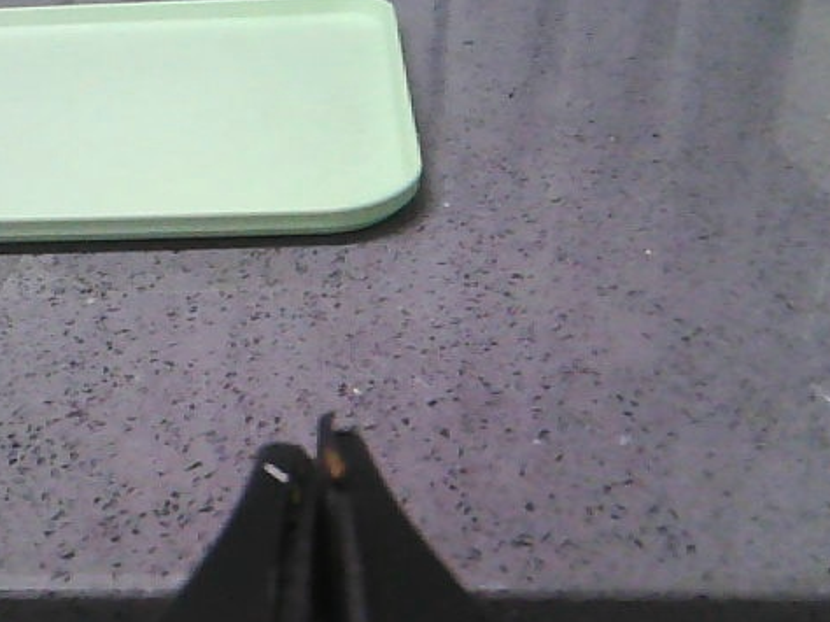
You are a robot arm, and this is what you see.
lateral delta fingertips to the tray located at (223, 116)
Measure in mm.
Left by 38 mm

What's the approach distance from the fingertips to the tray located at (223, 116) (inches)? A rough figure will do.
About 11 in

